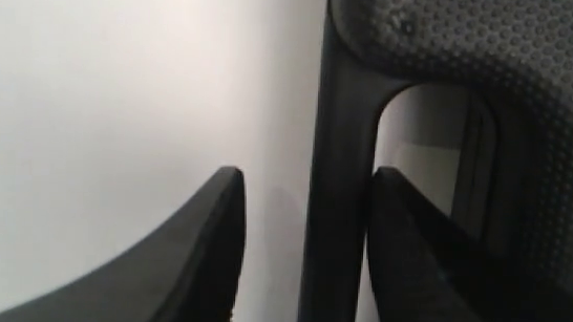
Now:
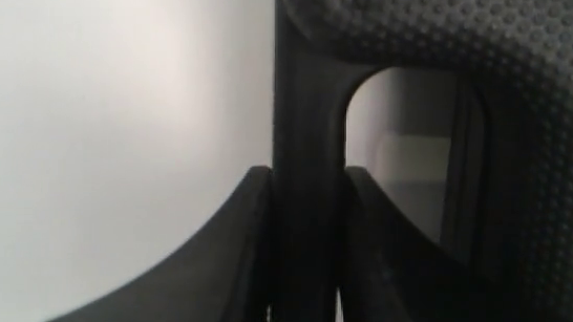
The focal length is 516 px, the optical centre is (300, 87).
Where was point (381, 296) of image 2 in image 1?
on the gripper
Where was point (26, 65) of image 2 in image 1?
[41, 69]
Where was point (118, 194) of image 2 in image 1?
[118, 189]
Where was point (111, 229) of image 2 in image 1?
[110, 221]
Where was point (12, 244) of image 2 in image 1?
[17, 234]
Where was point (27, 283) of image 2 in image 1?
[29, 270]
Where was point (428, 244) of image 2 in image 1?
on the gripper
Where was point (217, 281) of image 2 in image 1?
on the gripper
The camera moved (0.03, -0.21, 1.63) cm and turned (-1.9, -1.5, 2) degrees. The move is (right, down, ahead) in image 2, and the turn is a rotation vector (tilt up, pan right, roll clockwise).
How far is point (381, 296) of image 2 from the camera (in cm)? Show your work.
In image 1: it moves with the camera, so can't triangulate
Depth by eye ≈ 6.9 cm
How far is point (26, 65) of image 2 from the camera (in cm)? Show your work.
In image 1: (41, 69)
Lens distortion: small
With the camera's turn undone = (41, 69) rotated by (1.9, 1.5, -2) degrees = (57, 61)
Parallax in x = 57 − 26 = 31 px
Pixels from centre = 57 − 300 = -243 px
Depth = (focal length × move right − pixels from centre × move ahead) / parallax = (516 × 0.03 − (-243) × 1.63) / 31 = (15.48 − (-396.09)) / 31 = 411.57 / 31 = 13.3 cm
